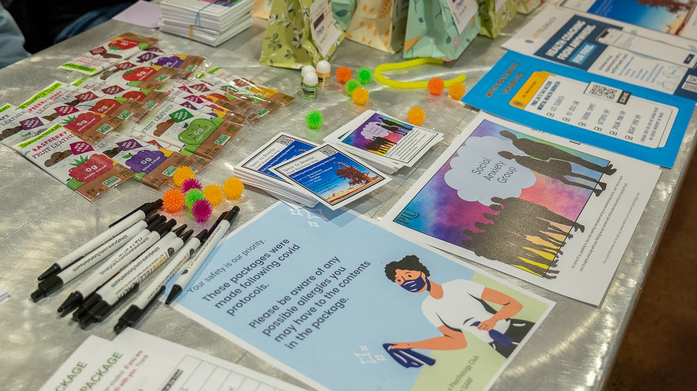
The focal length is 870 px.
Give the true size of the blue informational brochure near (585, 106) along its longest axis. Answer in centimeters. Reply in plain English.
Estimated 27.2cm.
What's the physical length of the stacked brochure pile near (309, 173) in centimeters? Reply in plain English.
Looks like 16.1cm.
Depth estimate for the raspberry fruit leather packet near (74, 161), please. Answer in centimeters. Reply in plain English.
I'd say 94.0cm.
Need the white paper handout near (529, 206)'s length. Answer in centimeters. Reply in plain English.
I'd guess 25.1cm.
